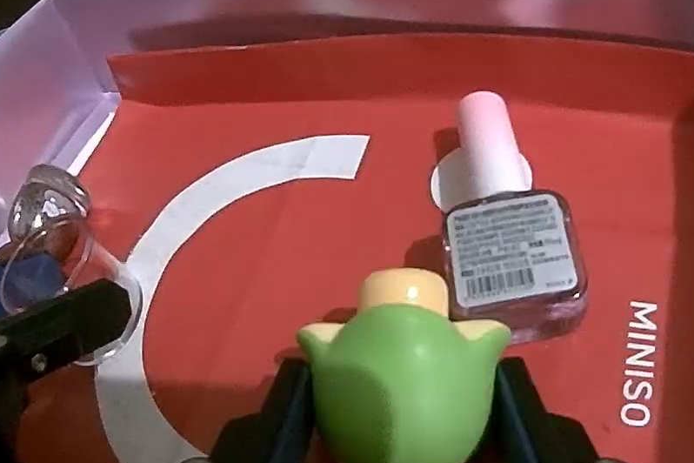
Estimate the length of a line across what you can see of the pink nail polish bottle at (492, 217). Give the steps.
True span ≈ 3.2 cm
Opposite edges: (442, 225), (568, 207)
Span in pixels = √((568 - 442)² + (225 - 207)²) = 127 px
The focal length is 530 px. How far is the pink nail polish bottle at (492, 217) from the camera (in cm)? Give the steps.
Distance from the camera = focal length · true span / span in pixels = 530 · 3.2 / 127 = 13.4 cm
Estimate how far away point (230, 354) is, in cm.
14.7
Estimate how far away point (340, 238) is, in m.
0.165
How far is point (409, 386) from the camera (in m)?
0.100
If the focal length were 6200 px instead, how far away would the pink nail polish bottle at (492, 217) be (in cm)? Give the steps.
Distance from the camera = focal length · true span / span in pixels = 6200 · 3.2 / 127 = 156.2 cm
